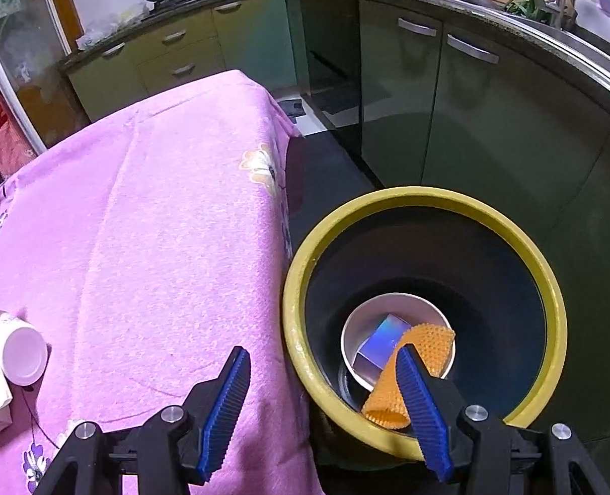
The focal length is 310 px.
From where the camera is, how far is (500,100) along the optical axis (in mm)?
435

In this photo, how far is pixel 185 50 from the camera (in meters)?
1.37

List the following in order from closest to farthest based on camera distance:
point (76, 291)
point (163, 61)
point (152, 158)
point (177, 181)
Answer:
point (76, 291) → point (177, 181) → point (152, 158) → point (163, 61)

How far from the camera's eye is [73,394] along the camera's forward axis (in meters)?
0.15

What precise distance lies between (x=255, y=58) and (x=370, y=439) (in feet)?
6.15

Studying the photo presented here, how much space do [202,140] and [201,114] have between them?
5.3cm

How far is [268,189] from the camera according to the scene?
9.34 inches

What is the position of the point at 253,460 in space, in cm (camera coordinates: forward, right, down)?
(12.2, -2.6, 10.1)

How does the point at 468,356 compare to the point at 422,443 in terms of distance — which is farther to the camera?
the point at 468,356

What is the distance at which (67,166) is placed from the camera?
12.92 inches

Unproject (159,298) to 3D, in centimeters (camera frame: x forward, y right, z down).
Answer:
(18.5, -9.5, 3.1)

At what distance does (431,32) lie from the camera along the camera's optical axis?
0.51 meters

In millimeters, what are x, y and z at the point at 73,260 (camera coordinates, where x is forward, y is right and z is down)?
(221, -206, 6)

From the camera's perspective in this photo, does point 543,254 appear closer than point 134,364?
No

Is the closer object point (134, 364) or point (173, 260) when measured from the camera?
point (134, 364)

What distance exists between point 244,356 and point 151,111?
359mm

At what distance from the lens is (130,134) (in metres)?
0.32

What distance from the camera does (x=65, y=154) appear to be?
33.9cm

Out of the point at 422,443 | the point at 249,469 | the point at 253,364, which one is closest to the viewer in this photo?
the point at 422,443

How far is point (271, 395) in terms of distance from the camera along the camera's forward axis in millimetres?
145

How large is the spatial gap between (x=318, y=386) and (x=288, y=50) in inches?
73.28

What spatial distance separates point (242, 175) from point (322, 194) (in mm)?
1007

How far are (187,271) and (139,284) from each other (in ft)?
0.13
